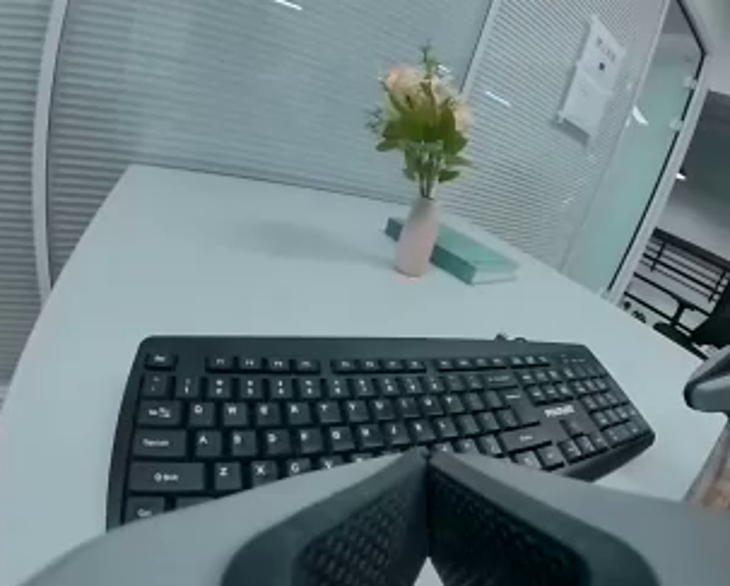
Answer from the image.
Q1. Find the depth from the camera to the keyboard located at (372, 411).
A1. 239 millimeters

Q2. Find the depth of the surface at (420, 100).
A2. 424 millimeters

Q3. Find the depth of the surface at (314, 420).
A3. 223 millimeters

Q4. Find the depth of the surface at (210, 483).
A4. 174 millimeters

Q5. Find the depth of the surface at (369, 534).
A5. 81 millimeters

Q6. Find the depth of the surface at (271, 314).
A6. 375 millimeters

